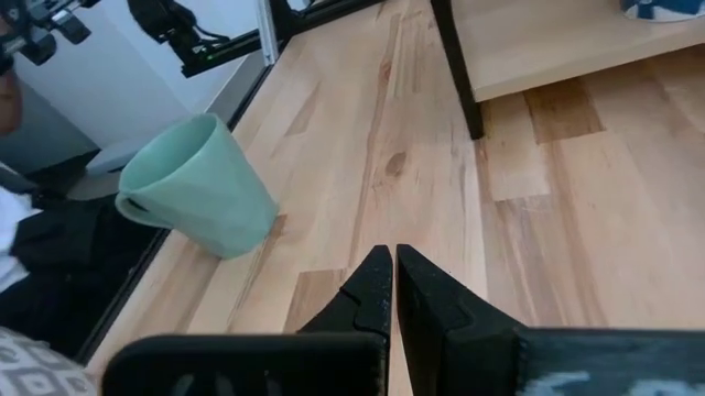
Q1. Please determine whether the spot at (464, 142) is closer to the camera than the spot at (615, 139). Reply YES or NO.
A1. NO

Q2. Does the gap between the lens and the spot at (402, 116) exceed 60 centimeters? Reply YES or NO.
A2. NO

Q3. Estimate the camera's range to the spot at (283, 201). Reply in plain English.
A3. It's about 33.8 centimeters away.

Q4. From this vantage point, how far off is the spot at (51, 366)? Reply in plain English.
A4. The spot at (51, 366) sits about 20.9 centimeters away.

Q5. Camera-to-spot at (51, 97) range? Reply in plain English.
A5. About 277.1 centimeters.

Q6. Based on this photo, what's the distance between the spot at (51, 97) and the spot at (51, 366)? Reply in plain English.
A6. Somewhere around 351.0 centimeters.

